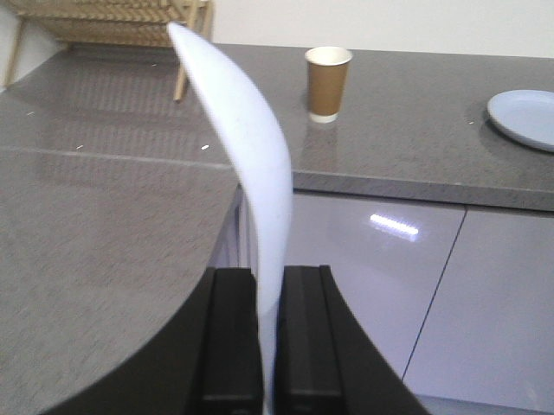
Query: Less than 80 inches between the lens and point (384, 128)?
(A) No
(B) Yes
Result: B
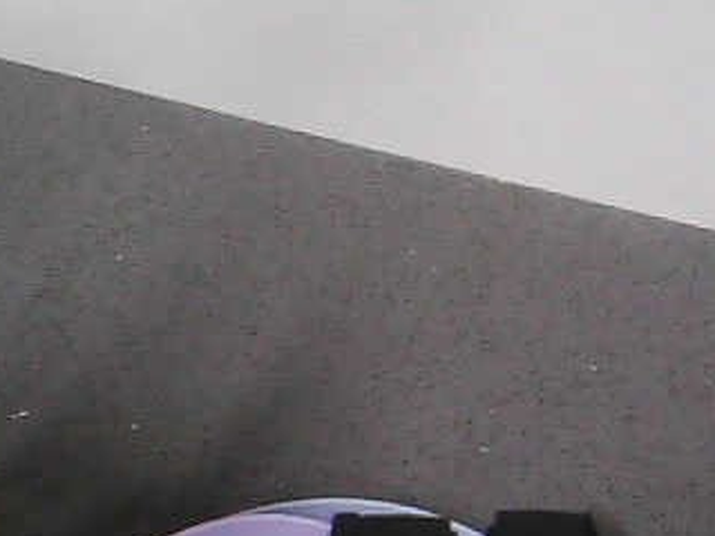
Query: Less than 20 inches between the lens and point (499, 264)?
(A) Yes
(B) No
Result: B
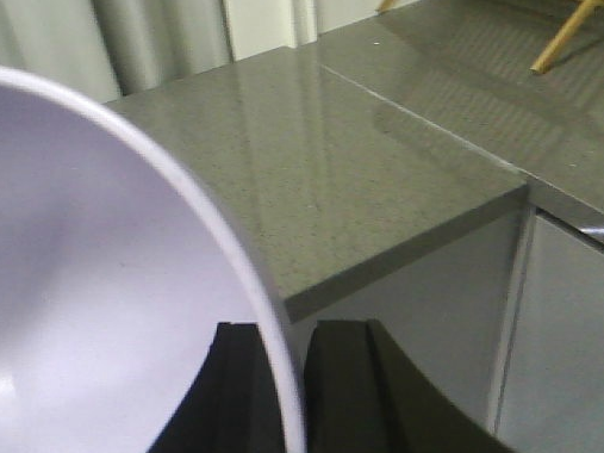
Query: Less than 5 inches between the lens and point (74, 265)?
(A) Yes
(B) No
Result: B
